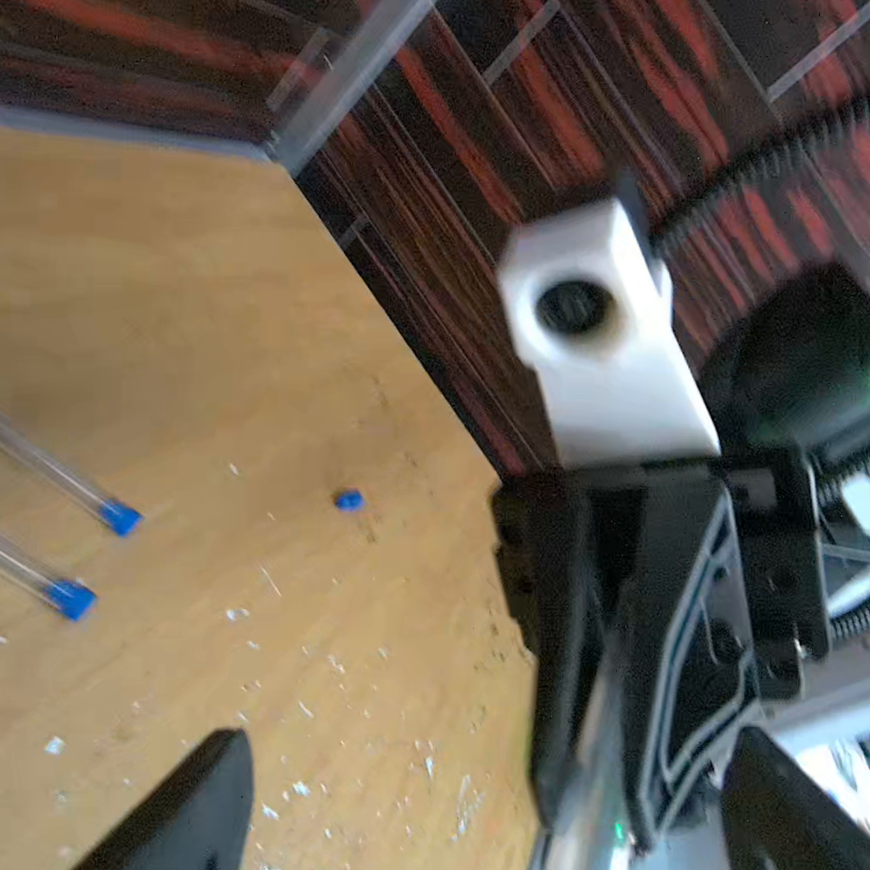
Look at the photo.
The small bright blue stopper at (71, 599) has a depth from the camera of 32.1 cm.
In this image, the small bright blue stopper at (71, 599) sits on the gripper's left.
